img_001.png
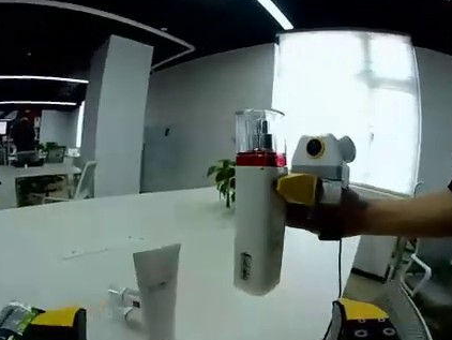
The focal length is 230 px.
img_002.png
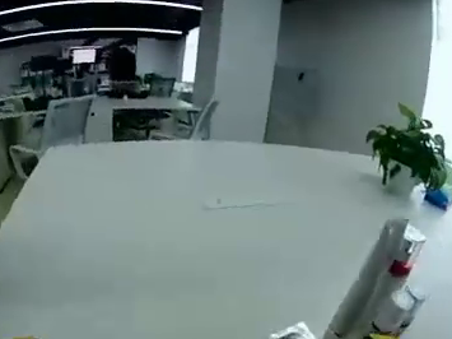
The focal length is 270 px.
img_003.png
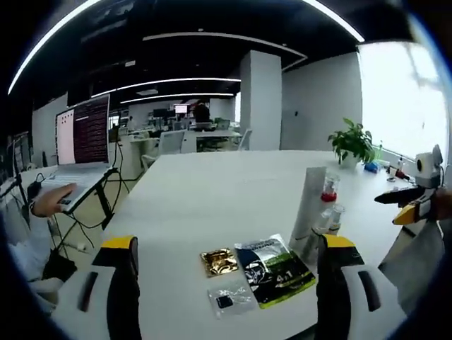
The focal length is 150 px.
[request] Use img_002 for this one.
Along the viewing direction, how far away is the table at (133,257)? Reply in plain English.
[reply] The table at (133,257) has a depth from the camera of 39.4 cm.
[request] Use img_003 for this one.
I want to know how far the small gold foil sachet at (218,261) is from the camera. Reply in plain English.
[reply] The estimated depth of the small gold foil sachet at (218,261) from the camera is 25.7 cm.
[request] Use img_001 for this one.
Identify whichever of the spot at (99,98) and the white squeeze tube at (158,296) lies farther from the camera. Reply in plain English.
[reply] Of the spot at (99,98) and the white squeeze tube at (158,296), the camera is farther from the spot at (99,98).
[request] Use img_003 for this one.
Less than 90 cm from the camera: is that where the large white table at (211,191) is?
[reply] yes
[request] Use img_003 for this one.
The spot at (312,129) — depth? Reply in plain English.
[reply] In camera coordinates, the spot at (312,129) has a depth of 289.1 cm.
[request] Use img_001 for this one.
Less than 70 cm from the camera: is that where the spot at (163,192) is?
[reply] no
